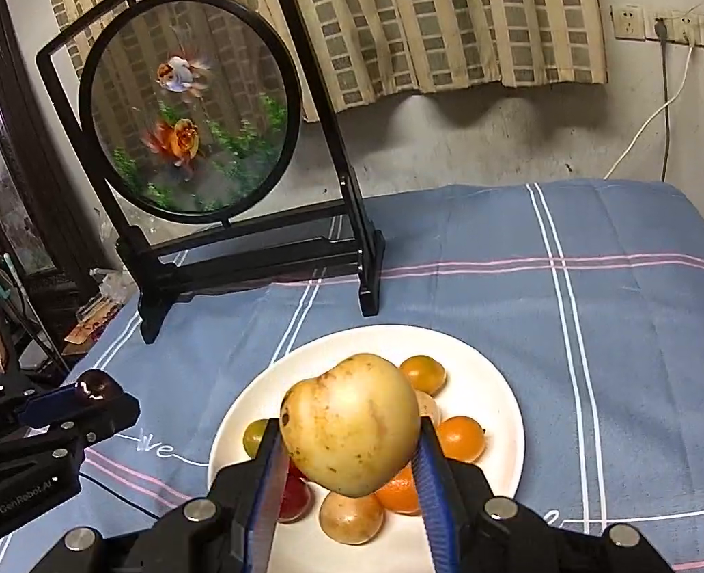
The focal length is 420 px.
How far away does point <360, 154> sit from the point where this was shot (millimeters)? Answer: 1135 mm
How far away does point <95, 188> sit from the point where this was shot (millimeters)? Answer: 503 mm
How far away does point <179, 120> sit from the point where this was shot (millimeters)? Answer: 441 mm
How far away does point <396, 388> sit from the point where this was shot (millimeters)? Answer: 104 mm
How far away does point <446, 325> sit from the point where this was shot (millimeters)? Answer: 416 mm
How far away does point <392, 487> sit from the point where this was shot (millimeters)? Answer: 260 mm
